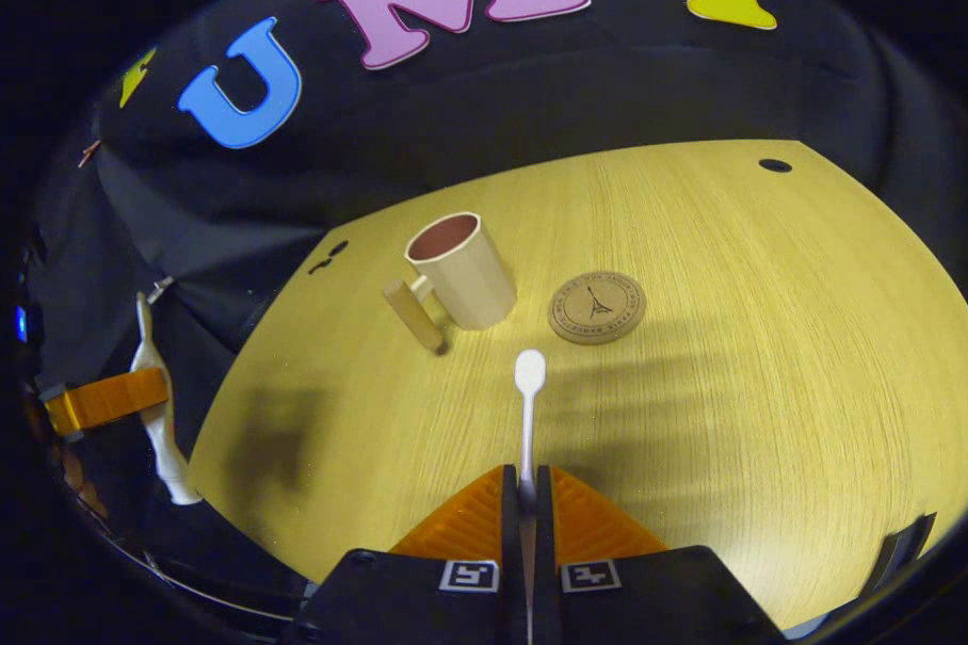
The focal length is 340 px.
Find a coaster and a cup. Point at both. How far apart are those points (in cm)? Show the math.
Coaster: pixel (596, 306), depth: about 30.9 cm
Cup: pixel (461, 270), depth: about 28.5 cm
Offset in the image plane: about 12.5 cm
Depth offset = 30.9 - 28.5 = 2.4 cm
Distance = sqrt(offset in the image plane^2 + depth offset^2) = sqrt(12.5^2 + 2.4^2) = 12.7 cm
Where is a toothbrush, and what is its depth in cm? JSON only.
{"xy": [529, 385], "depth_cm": 15.5}
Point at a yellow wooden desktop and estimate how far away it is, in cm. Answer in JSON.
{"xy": [737, 379], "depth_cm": 21.0}
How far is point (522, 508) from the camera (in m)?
0.12
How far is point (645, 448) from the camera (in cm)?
20.6
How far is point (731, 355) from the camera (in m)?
0.22
